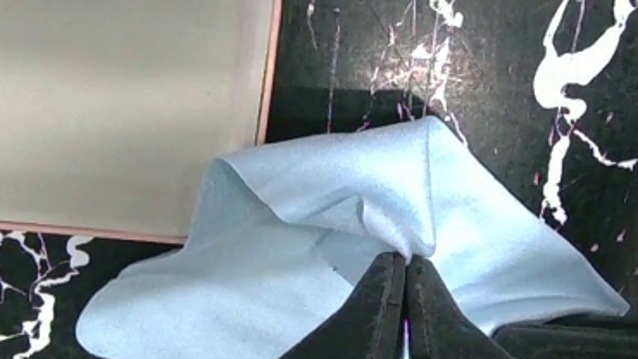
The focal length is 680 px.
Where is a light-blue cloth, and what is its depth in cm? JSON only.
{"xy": [293, 218], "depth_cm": 15.9}
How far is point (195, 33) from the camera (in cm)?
14.3
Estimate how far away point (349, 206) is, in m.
0.155
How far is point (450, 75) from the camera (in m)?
0.161
